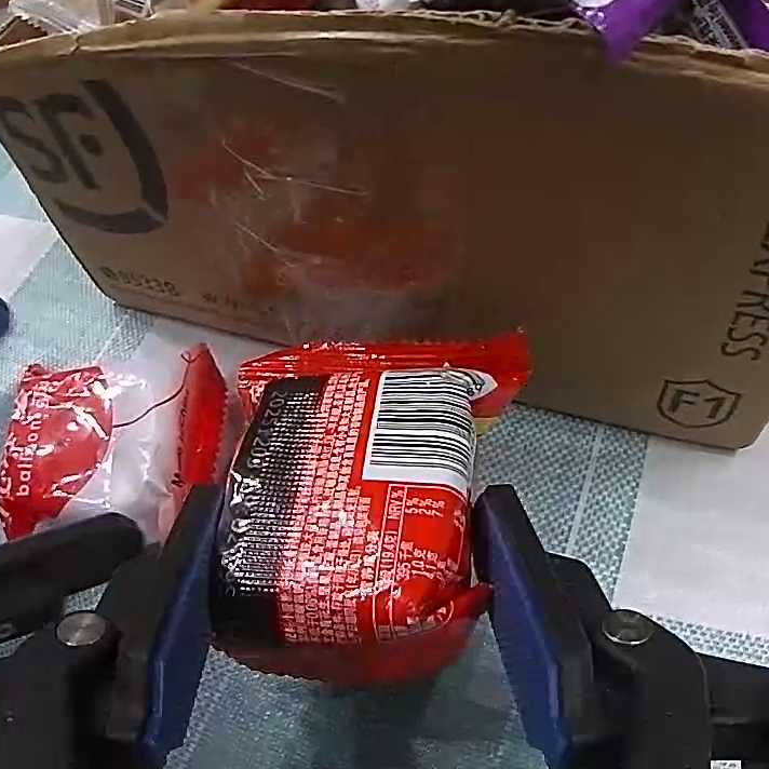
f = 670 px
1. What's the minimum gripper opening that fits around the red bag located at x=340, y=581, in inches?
1.6 in.
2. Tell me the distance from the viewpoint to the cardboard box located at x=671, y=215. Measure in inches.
4.0 in.
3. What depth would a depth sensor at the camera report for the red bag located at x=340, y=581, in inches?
3.9 in.
